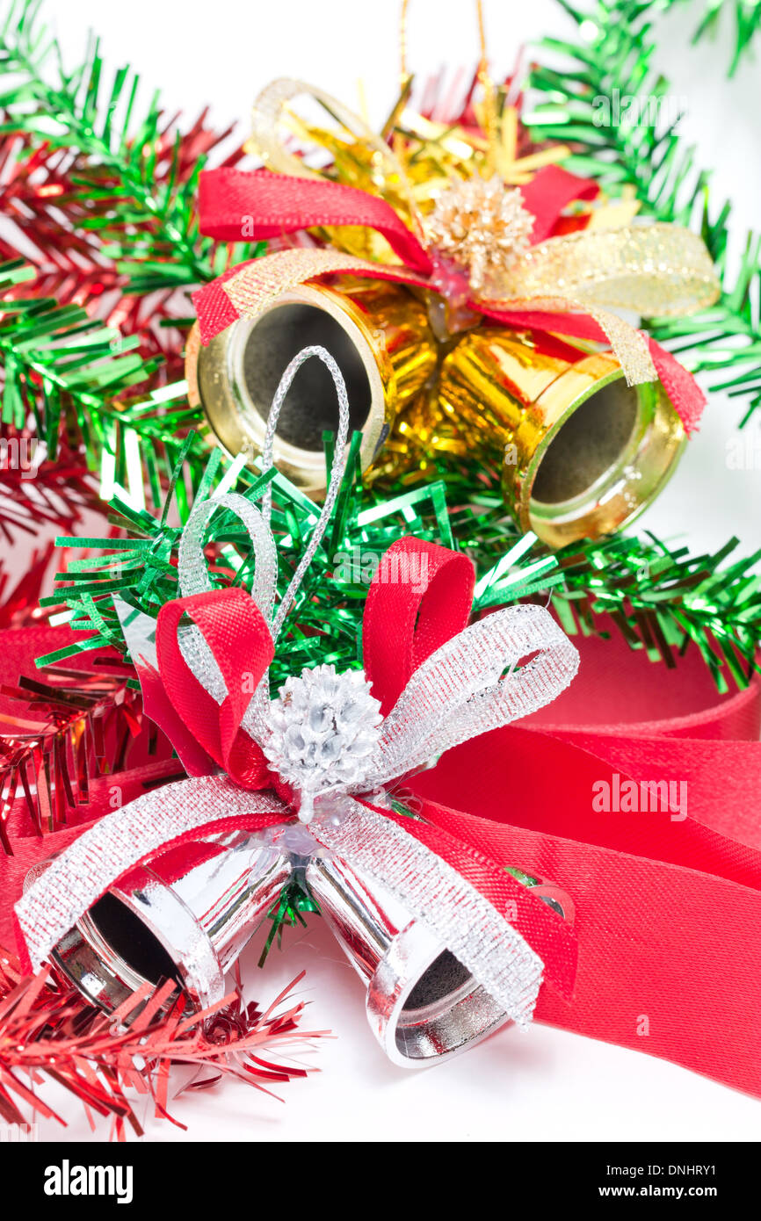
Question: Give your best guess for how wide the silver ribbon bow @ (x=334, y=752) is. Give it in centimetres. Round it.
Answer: A gripper closing on the silver ribbon bow @ (x=334, y=752) needs an opening of about 8 centimetres.

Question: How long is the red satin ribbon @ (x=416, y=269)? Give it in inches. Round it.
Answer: Along its longest axis, the red satin ribbon @ (x=416, y=269) measures 3 inches.

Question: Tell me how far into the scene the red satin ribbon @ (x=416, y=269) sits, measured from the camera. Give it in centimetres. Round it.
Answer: The red satin ribbon @ (x=416, y=269) sits 24 centimetres from the camera.

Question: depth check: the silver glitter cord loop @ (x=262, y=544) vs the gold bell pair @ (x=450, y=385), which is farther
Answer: From the camera's viewpoint, the farther of the silver glitter cord loop @ (x=262, y=544) and the gold bell pair @ (x=450, y=385) is the gold bell pair.

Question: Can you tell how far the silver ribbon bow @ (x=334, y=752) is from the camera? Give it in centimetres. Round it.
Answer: The depth of the silver ribbon bow @ (x=334, y=752) is 18 centimetres.

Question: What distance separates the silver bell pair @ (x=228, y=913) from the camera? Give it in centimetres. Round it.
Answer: Measured from the camera, the silver bell pair @ (x=228, y=913) is 19 centimetres away.

